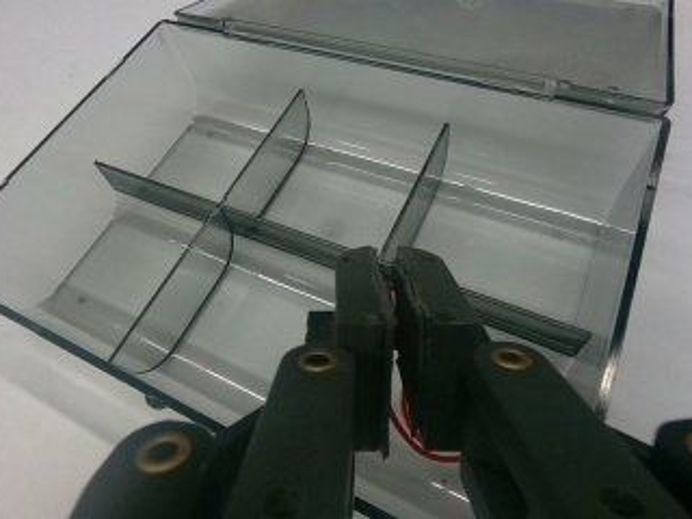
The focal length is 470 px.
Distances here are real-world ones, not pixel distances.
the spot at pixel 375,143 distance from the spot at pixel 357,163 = 1.1 cm.
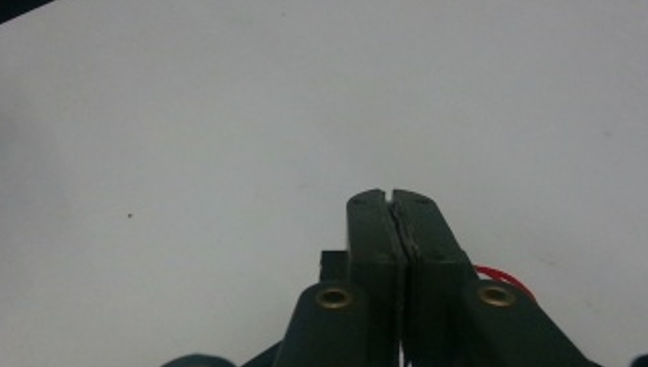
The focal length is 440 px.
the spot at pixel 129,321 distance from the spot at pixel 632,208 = 19.9 cm.
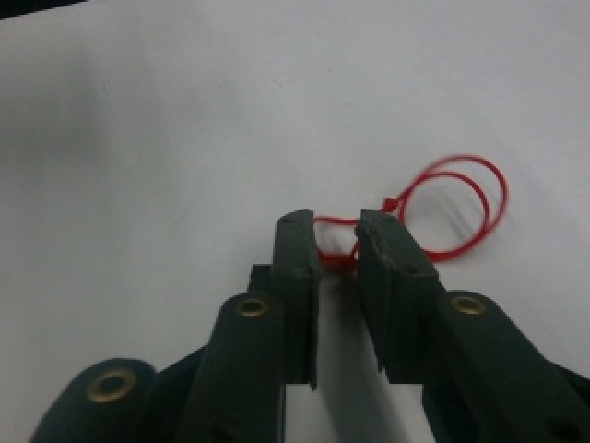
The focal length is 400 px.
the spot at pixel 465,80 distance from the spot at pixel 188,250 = 11.6 cm.
